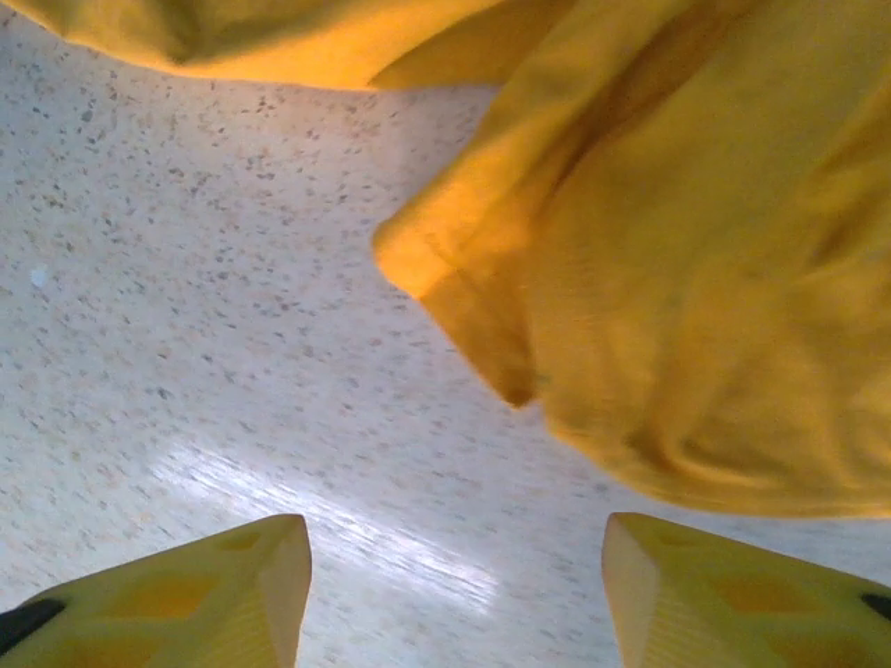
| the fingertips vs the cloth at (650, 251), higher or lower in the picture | lower |
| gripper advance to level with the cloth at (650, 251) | 10.9 centimeters |
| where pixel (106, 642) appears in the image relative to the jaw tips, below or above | below |
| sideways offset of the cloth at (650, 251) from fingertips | 6.6 centimeters right |
